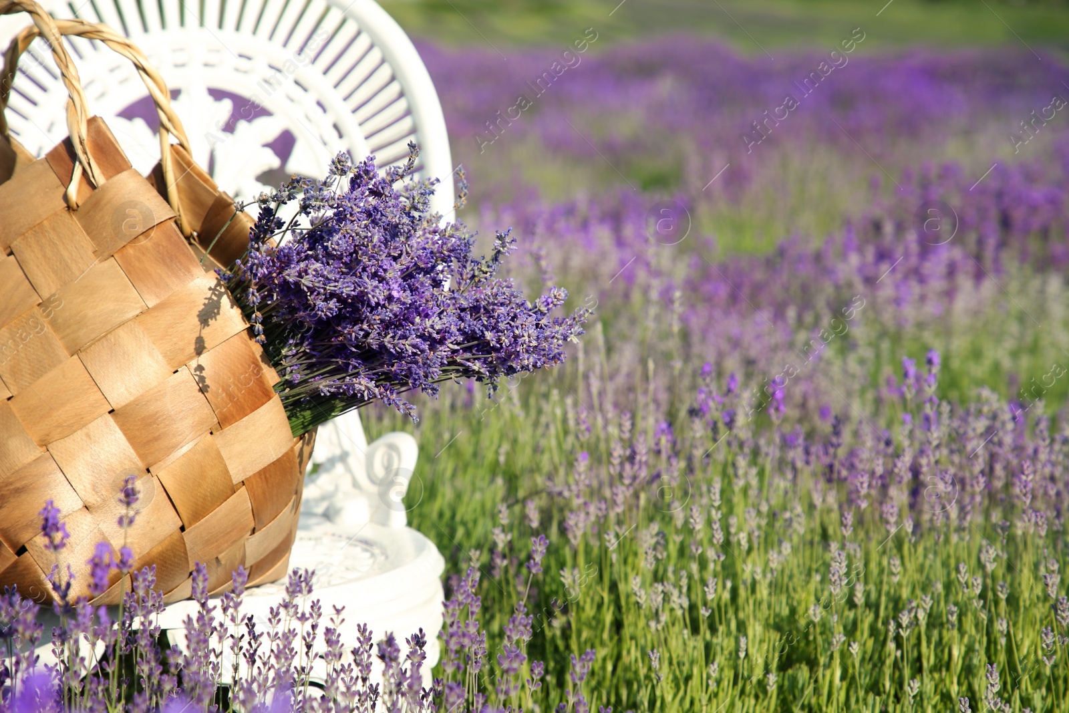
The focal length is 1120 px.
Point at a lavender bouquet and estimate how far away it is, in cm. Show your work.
Location: (384, 295)
Edges: (240, 260), (573, 340)
Size in the image = sqrt((573 - 240)^2 + (340 - 260)^2) = 342 px
Actual size: about 25.6 cm
Distance = focal length * actual size / size in the image = 1120 * 25.6 / 342 = 83.8 cm
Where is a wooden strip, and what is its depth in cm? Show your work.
Location: (192, 321)
Edges: (152, 340), (233, 301)
Size in the image = sqrt((233 - 152)^2 + (340 - 301)^2) = 90 px
Actual size: about 6.3 cm
Distance = focal length * actual size / size in the image = 1120 * 6.3 / 90 = 78.4 cm
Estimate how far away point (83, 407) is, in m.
0.763
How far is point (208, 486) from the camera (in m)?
0.793
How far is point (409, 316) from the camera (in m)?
0.826
